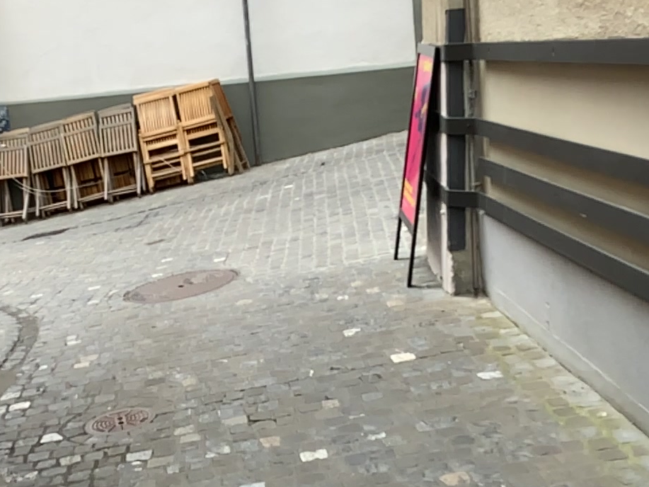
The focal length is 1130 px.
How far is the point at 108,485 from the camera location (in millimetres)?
4033

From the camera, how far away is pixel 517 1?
15.4 feet

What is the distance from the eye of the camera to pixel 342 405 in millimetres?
4470

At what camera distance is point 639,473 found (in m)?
3.51

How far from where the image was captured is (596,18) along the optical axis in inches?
154

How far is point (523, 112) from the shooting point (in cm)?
479

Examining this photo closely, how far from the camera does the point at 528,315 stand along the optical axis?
5.00 m

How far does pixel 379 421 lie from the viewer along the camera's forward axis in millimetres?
4244
